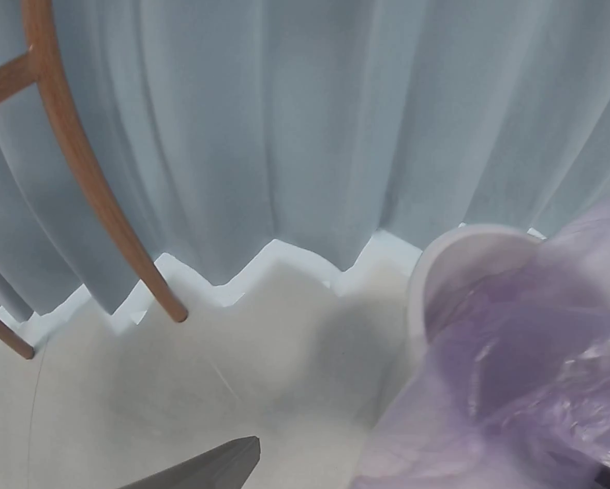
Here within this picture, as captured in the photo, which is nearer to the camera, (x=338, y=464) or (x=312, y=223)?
(x=338, y=464)

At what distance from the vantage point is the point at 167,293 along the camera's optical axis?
39.1 centimetres

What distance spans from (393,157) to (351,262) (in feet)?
0.601

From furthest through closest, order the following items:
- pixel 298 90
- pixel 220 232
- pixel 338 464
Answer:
1. pixel 220 232
2. pixel 298 90
3. pixel 338 464

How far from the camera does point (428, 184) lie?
39.4 cm

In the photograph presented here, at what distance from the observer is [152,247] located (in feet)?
1.535

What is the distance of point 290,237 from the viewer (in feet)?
1.602

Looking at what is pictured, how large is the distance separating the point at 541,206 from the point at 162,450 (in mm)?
727

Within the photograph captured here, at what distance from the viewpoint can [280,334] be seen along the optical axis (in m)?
0.404

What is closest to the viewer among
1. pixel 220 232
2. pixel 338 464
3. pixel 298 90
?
pixel 338 464

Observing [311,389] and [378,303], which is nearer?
[311,389]

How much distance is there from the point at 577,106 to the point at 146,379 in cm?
78.2

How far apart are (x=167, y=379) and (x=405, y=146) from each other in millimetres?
494

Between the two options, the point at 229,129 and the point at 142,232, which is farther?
the point at 142,232

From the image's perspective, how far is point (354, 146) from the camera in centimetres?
30.8

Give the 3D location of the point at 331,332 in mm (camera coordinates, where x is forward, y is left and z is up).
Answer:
(399, -38, -134)

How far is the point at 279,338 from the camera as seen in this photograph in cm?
39.8

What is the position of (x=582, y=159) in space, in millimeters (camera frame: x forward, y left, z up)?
(365, -541, 217)

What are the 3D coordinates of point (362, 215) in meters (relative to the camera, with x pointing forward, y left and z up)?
(0.398, -0.084, 0.044)

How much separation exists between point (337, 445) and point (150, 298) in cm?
39.8

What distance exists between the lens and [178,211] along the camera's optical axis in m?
0.362

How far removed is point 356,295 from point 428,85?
339 mm

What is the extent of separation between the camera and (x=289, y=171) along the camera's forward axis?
40.3 centimetres
